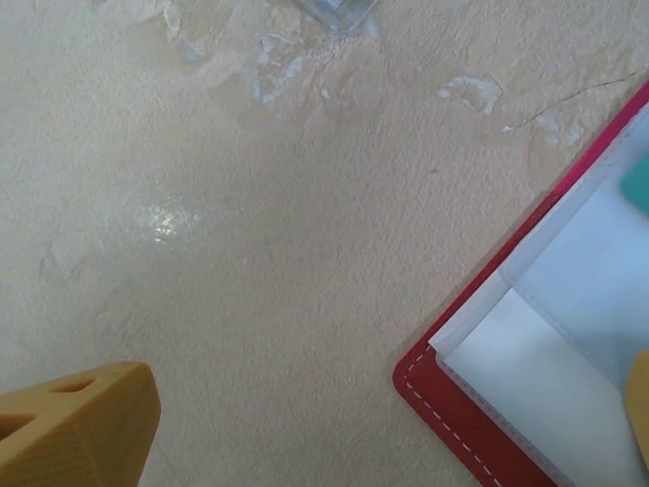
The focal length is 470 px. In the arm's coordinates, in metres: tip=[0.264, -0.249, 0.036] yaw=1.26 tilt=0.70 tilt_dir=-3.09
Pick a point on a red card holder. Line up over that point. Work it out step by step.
Red card holder: at (475, 436)
Spot straight below the gripper: (410, 363)
Gap right in the picture ≈ 0.016 m
Gap up in the picture ≈ -0.016 m
Picture right, in the arm's axes = (cos(yaw), sin(yaw)) = (cos(1.26), sin(1.26)) = (0.306, 0.952)
Picture up, in the arm's axes = (-sin(yaw), cos(yaw)) = (-0.952, 0.306)
Move = gap right × picture right + gap up × picture up = 0.016 × (0.306, 0.952) + (-0.016) × (-0.952, 0.306) = (0.020, 0.010) m
Target = tip + move = (0.264, -0.249) + (0.020, 0.010) = (0.284, -0.239) m
Distance to move = √(0.020² + 0.010²) = 0.022 m
Lined up before the move (within 0.02 m)? 0.022 ≥ 0.02, so no
